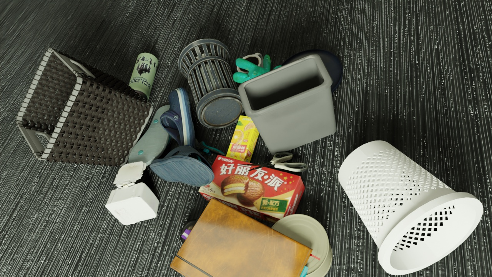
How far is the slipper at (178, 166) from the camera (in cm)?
90.7
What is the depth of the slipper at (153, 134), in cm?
107.3
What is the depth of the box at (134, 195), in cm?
94.3
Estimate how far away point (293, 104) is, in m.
0.790
